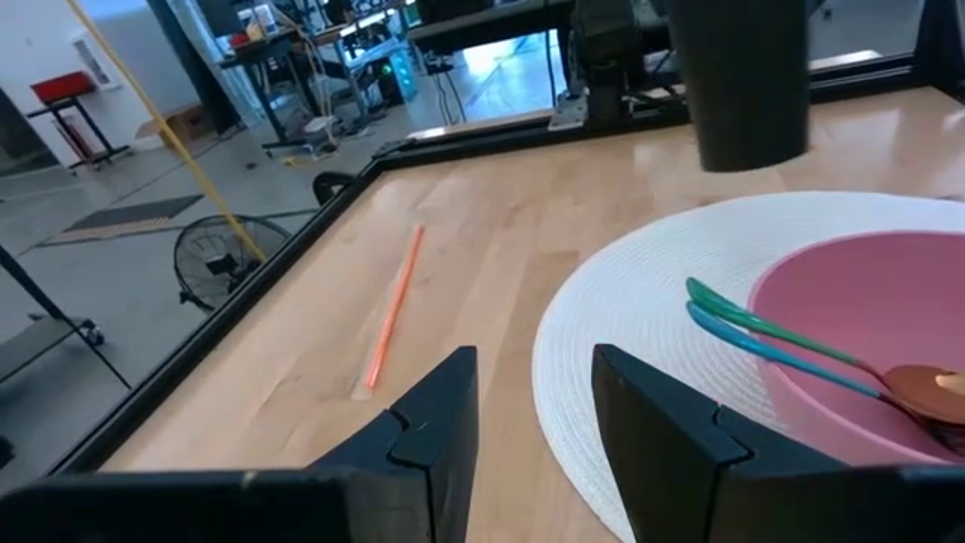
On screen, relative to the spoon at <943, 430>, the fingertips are higher.
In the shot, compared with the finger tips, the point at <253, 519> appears lower.
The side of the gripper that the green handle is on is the right.
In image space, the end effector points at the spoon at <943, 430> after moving down.
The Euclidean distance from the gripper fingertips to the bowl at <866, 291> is 9.8 inches.
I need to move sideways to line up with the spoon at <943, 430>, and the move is 7.7 inches right.
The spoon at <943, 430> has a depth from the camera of 8.7 inches.
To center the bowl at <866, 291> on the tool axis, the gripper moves 7.7 inches right and 1.7 inches down.
